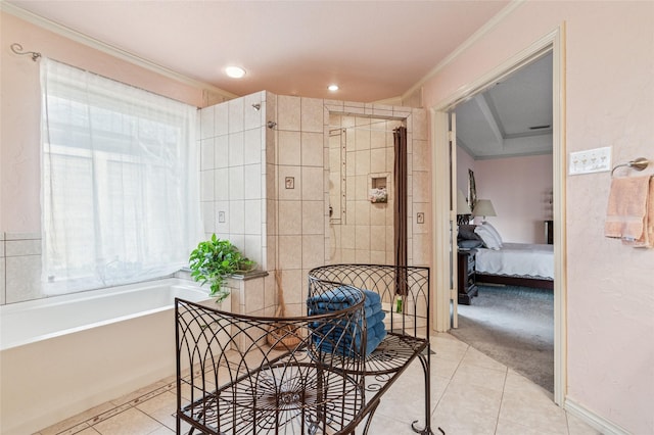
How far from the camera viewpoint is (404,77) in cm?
313

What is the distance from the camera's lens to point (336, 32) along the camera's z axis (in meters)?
2.37

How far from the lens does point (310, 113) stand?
286 cm

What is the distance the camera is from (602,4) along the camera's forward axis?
1532 mm

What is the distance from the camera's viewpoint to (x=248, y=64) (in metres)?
2.88

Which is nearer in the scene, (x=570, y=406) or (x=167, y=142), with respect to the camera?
(x=570, y=406)

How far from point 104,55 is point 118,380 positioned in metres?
2.44

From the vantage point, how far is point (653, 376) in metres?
1.36

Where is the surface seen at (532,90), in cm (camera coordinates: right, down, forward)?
(238, -147, 363)

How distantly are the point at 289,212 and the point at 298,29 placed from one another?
4.77 ft

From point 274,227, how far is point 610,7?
8.12 feet

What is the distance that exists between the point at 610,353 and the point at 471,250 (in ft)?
8.83

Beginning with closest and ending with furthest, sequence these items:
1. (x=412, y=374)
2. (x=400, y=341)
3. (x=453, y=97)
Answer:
1. (x=400, y=341)
2. (x=412, y=374)
3. (x=453, y=97)

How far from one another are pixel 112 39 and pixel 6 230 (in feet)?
5.19

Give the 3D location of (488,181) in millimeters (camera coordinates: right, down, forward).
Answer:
(3558, -797, 6891)

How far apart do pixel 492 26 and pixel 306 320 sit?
246cm

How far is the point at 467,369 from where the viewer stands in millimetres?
2273

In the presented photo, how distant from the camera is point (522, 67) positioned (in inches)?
81.8

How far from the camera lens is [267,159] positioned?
2.71 meters

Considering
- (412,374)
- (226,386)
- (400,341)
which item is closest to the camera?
(226,386)

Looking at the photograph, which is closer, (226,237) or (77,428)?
(77,428)

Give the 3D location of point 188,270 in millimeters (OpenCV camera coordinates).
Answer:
(-1297, 493, 2938)

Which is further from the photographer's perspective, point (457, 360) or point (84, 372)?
point (457, 360)
